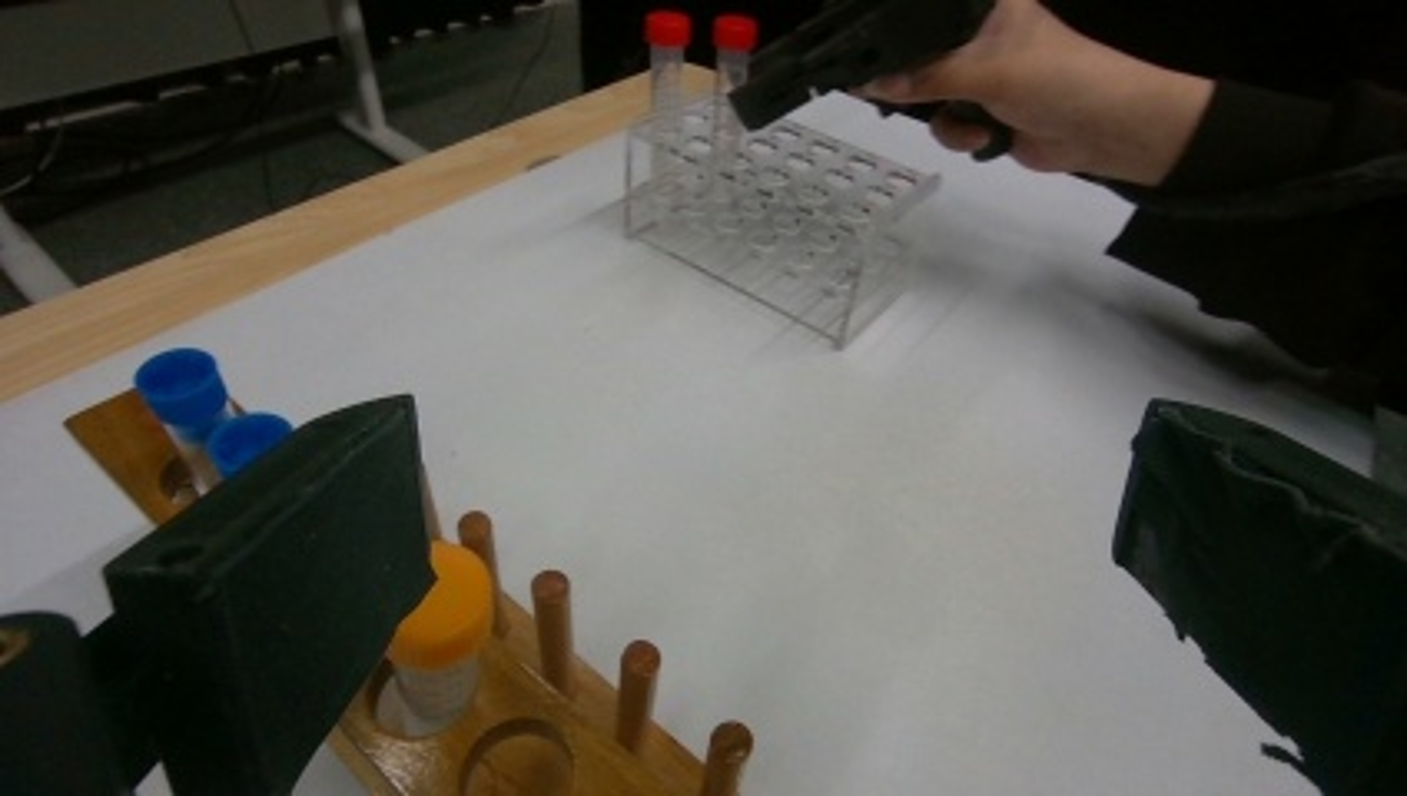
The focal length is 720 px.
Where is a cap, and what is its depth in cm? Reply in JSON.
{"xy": [177, 379], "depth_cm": 16.7}
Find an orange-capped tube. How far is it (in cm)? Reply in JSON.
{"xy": [443, 635], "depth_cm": 12.6}
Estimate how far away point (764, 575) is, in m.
0.28
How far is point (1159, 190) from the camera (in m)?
0.35
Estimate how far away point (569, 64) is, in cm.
220.7
